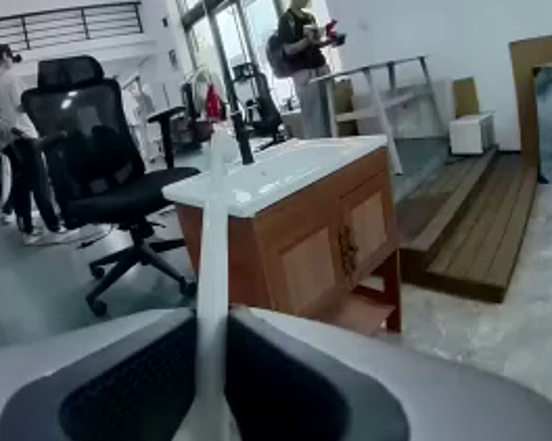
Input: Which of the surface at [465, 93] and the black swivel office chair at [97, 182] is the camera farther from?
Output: The surface at [465, 93]
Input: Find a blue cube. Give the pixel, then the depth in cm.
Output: No blue cube in this image
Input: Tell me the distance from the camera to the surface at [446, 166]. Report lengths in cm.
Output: 230 cm
